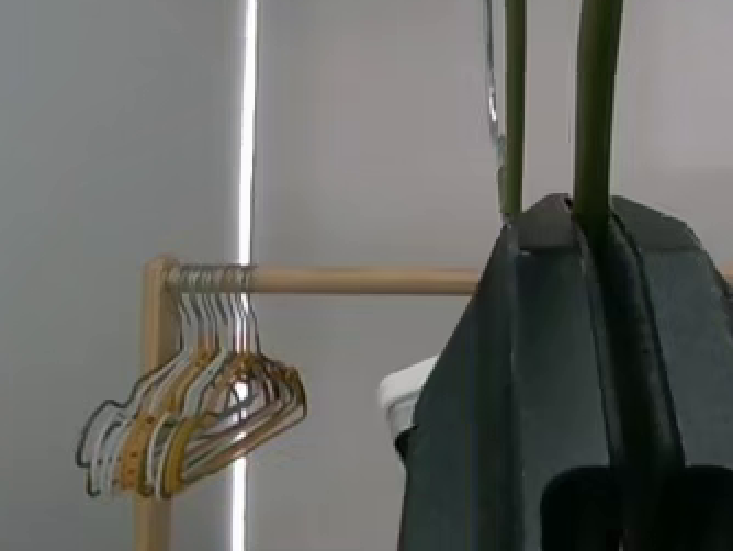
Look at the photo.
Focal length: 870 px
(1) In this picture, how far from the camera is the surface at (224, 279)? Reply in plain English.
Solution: Approximately 35.3 inches.
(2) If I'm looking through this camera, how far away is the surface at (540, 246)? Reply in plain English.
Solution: Maybe 3.1 inches.
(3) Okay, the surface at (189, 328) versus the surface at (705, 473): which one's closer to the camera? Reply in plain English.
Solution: the surface at (705, 473)
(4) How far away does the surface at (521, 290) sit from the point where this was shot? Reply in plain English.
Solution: About 2.9 inches.
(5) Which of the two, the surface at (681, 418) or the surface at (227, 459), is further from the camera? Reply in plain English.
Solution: It would be the surface at (227, 459).
